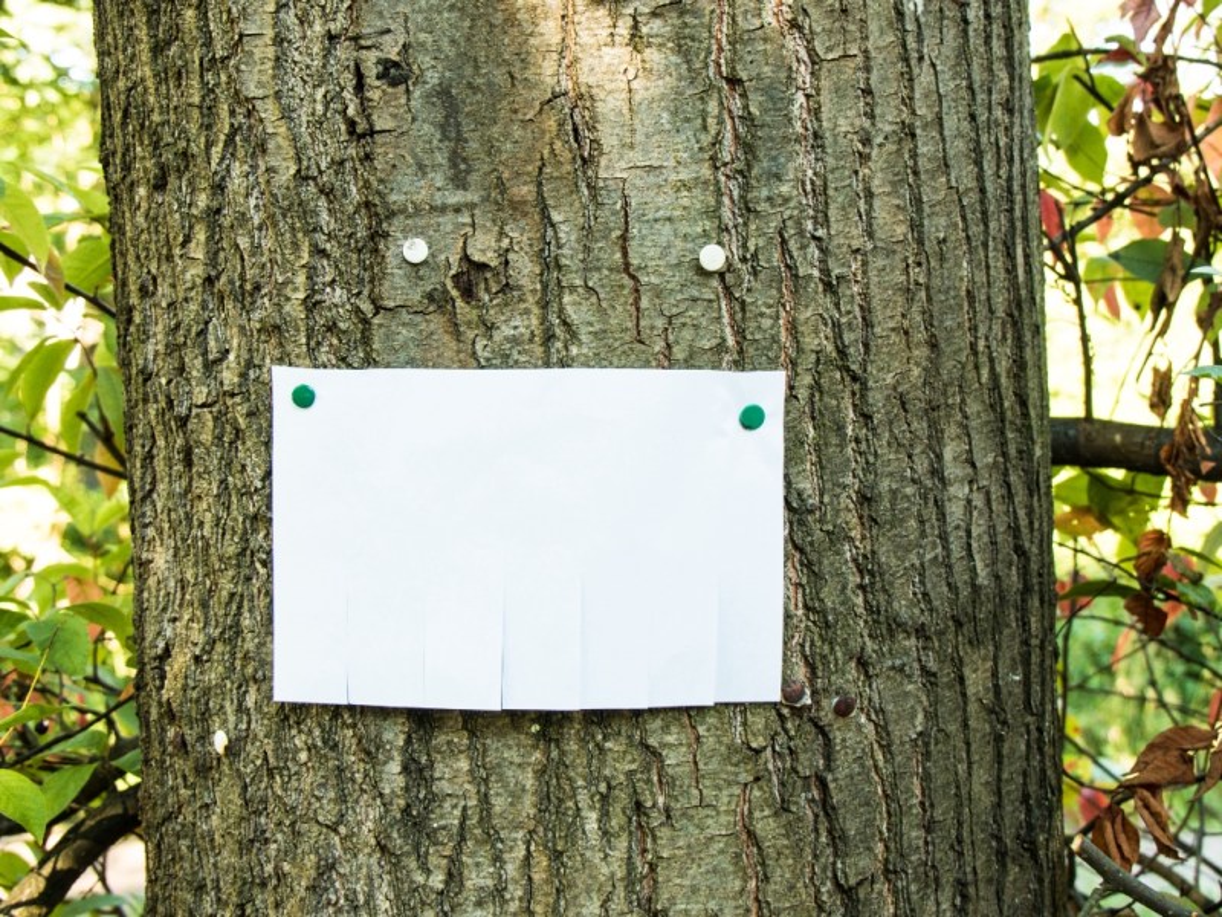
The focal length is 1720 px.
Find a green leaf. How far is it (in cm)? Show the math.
Pixel: (1097, 590)
Endpoints: (1057, 595), (1140, 590)
Size in pixels = sqrt((1140 - 1057)^2 + (595 - 590)^2) = 83 px
Physical size: about 4.3 cm
Distance from the camera = focal length * physical size / size in pixels = 1720 * 4.3 / 83 = 89.1 cm
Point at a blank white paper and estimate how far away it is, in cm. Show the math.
Pixel: (529, 537)
Endpoints: (272, 537), (781, 541)
Size in pixels = sqrt((781 - 272)^2 + (541 - 537)^2) = 509 px
Physical size: about 18.9 cm
Distance from the camera = focal length * physical size / size in pixels = 1720 * 18.9 / 509 = 63.9 cm
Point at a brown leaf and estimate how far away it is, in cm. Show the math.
Pixel: (1184, 454)
Endpoints: (1179, 514), (1190, 387)
Size in pixels = sqrt((1190 - 1179)^2 + (514 - 387)^2) = 127 px
Physical size: about 6.1 cm
Distance from the camera = focal length * physical size / size in pixels = 1720 * 6.1 / 127 = 82.6 cm
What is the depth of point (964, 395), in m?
0.67
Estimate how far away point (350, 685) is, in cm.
63.9
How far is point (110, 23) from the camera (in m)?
0.68
